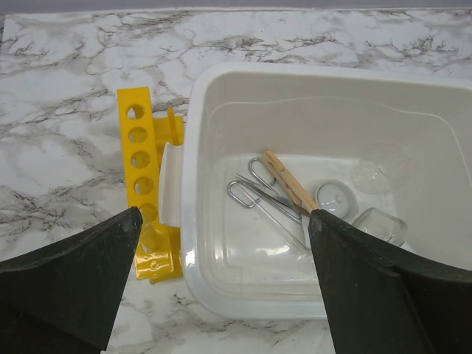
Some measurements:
For the part of the yellow holed rack at 146,134 to be deleted by the crop, which half of the frame should be trimmed off, right or left? left
If the wooden stick at 297,193 were removed, would the number of items to the left of the gripper, from the camera's view, go down? no
Would a small pan to the left move the yellow holed rack at 146,134 closer to the edge of the picture? no
